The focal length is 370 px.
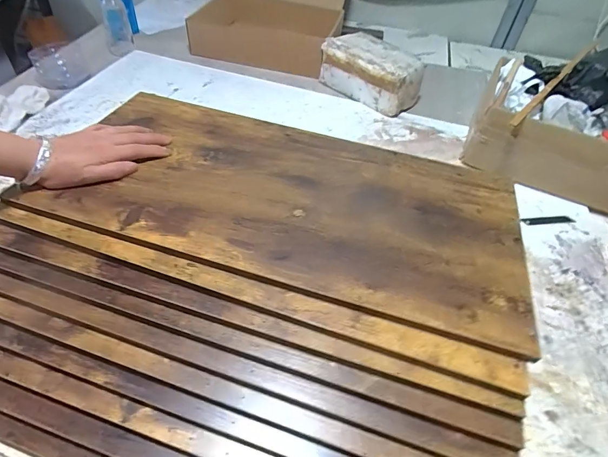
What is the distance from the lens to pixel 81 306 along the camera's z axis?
1.271 ft

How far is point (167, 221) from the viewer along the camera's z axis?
1.360 ft

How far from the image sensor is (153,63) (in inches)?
39.05

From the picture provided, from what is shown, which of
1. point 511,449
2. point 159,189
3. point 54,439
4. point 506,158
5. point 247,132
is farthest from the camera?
point 506,158

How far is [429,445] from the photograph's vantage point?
32.2 centimetres

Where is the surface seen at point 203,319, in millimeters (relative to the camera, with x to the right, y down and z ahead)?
(-102, 93, 375)

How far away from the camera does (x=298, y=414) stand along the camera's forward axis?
344 millimetres

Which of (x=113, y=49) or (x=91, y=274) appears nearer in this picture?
(x=91, y=274)

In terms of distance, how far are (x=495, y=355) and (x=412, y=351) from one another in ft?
0.254

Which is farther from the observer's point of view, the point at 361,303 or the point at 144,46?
the point at 144,46

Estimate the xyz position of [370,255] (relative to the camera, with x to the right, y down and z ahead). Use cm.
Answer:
(7.2, 2.9, 39.8)

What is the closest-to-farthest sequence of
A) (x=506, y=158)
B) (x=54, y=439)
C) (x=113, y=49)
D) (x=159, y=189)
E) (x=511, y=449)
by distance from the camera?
1. (x=511, y=449)
2. (x=54, y=439)
3. (x=159, y=189)
4. (x=506, y=158)
5. (x=113, y=49)

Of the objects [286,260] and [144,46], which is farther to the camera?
[144,46]

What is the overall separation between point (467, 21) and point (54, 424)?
4.899 ft

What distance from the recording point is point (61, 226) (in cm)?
41.5

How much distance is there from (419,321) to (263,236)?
182 millimetres

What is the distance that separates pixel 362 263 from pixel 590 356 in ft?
1.139

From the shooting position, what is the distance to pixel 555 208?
684mm

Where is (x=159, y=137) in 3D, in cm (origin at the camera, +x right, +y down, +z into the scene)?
(-19.8, -12.5, 50.5)

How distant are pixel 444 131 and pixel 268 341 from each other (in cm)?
65.8

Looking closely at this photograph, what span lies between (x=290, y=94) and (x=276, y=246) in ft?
1.993

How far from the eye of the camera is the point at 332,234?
0.417 metres

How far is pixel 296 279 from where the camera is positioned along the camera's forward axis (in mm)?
372
